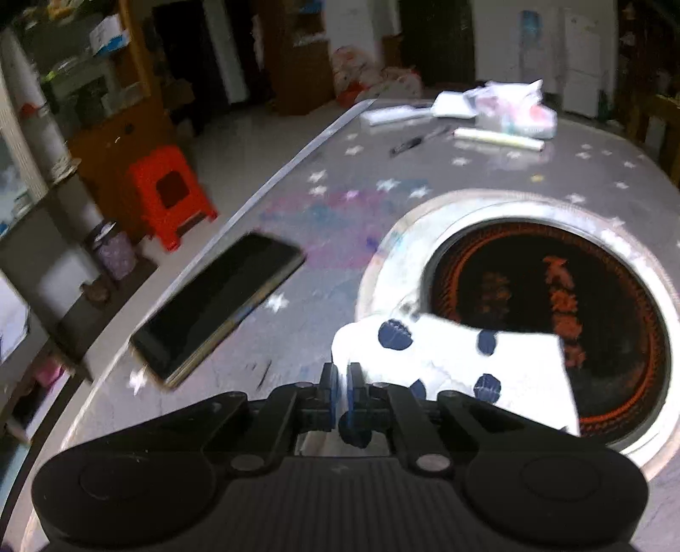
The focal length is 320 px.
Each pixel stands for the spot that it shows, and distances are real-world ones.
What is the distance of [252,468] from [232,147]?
10.416ft

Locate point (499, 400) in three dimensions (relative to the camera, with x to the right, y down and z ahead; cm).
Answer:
(9.1, 6.0, 15.6)

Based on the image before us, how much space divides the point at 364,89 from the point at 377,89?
22.2 centimetres

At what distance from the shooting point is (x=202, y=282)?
0.859 feet

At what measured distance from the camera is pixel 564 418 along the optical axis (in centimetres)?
13.7

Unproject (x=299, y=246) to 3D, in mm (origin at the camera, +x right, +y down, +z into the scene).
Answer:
(-34, -41, 271)

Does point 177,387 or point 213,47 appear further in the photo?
point 213,47

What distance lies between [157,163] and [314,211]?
4.836 ft

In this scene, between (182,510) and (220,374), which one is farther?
(220,374)

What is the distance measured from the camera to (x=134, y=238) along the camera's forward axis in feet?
5.233

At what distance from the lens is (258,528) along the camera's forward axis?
0.038 metres

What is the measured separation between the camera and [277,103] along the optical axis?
3084mm

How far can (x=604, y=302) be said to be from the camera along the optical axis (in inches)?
7.49

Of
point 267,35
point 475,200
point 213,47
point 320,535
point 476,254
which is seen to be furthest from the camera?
point 213,47

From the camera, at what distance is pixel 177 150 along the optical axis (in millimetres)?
1400

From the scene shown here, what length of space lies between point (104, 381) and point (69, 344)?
136.8 centimetres

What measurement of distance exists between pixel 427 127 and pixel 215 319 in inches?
17.87

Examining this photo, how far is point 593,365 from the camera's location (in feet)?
0.524

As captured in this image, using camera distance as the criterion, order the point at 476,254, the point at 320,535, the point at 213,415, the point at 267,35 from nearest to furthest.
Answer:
the point at 320,535
the point at 213,415
the point at 476,254
the point at 267,35

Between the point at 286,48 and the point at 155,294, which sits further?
the point at 286,48

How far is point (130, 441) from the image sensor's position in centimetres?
5.3

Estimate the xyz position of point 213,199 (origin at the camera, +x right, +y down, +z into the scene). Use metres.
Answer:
(-0.825, -0.619, 1.906)

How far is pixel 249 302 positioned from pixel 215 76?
4.796 metres
